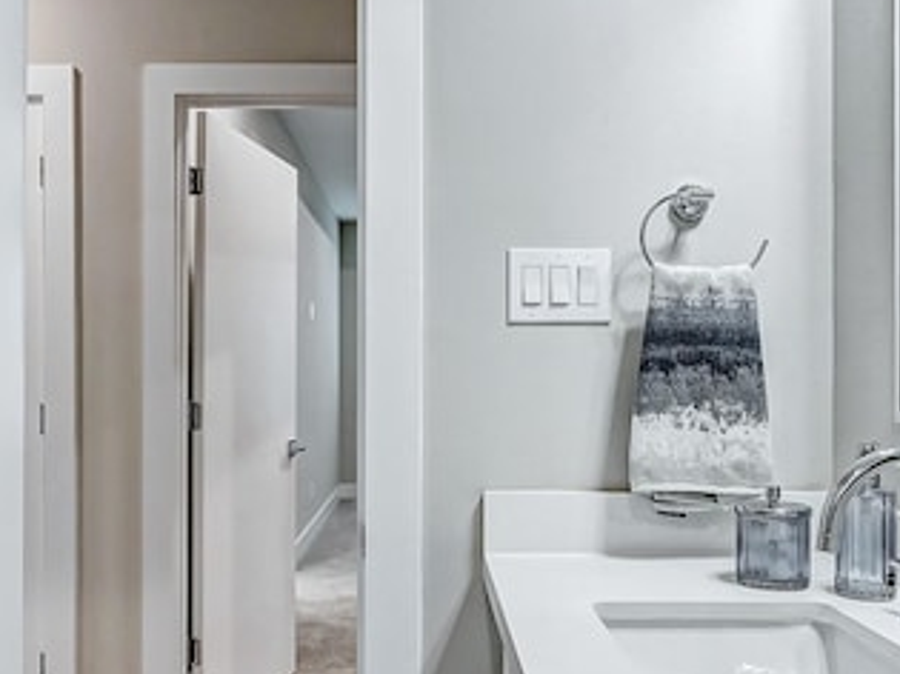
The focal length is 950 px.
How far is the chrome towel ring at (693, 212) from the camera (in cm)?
146.4
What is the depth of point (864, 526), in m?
1.20
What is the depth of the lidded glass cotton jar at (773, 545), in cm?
125.1
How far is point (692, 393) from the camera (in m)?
1.41
